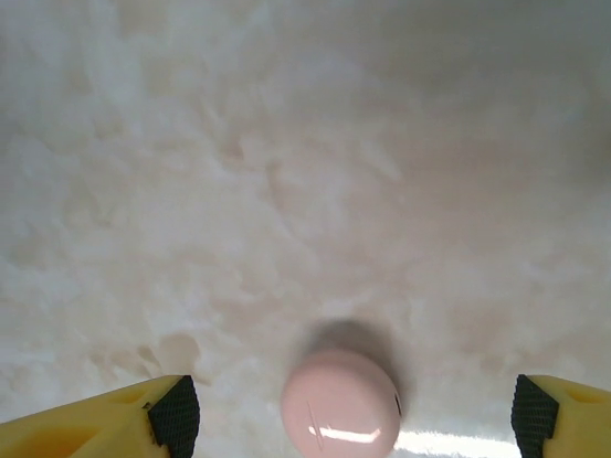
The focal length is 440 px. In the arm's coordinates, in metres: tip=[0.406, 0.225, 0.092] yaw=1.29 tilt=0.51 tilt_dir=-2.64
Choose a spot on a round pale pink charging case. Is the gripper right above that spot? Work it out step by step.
Round pale pink charging case: at (339, 398)
Where the gripper would land: (432, 305)
Offset right in the picture ≈ -0.032 m
Offset up in the picture ≈ -0.034 m
Picture right, in the arm's axes = (cos(yaw), sin(yaw)) = (cos(1.29), sin(1.29)) = (0.277, 0.961)
Picture up, in the arm's axes = (-sin(yaw), cos(yaw)) = (-0.961, 0.277)
Move = offset right · picture right + offset up · picture up = -0.032 · (0.277, 0.961) + (-0.034) · (-0.961, 0.277) = (0.024, -0.040) m
New position = tip + move = (0.406, 0.225) + (0.024, -0.040) = (0.430, 0.185) m
Distance to move = √(0.024² + (-0.040)²) = 0.047 m
Lined up (within 0.02 m)? 0.047 ≥ 0.02, so no
